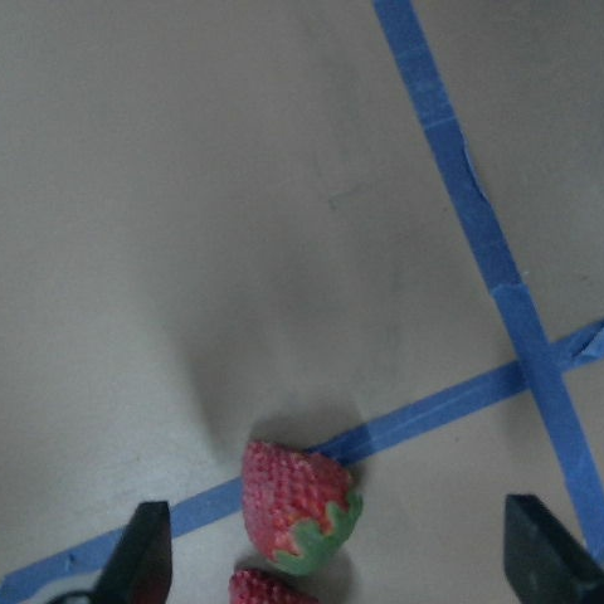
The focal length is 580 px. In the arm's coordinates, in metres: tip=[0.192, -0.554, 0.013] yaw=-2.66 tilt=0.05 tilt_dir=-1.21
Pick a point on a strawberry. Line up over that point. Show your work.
Strawberry: pixel (303, 506)
Going straight down, the gripper lands at: (334, 514)
Error right in the image ≈ -0.009 m
Error up in the image ≈ 0.007 m
Image right, in the arm's axes = (cos(yaw), sin(yaw)) = (cos(-2.66), sin(-2.66)) = (-0.886, -0.463)
Image up, in the arm's axes = (-sin(yaw), cos(yaw)) = (0.463, -0.886)
Move = error right × image right + error up × image up = -0.009 × (-0.886, -0.463) + 0.007 × (0.463, -0.886) = (0.011, -0.002) m
Target = tip + move = (0.192, -0.554) + (0.011, -0.002) = (0.203, -0.556) m
Distance to move = √(0.011² + (-0.002)²) = 0.011 m
Already lined up (within 0.02 m)? 0.011 < 0.02, so yes
